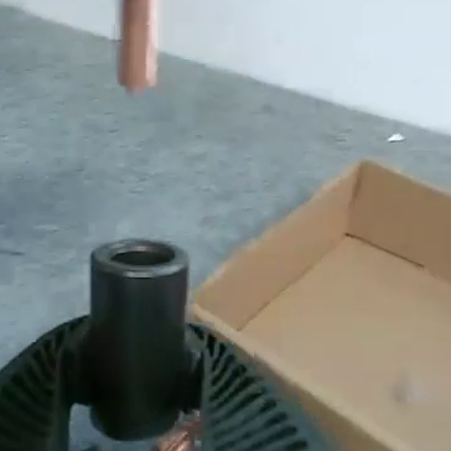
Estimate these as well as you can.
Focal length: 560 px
- need width of the black sleeve
Roughly is fine.
- 21 mm.
- How long is the black sleeve at its longest point?
A) 42 mm
B) 64 mm
- A
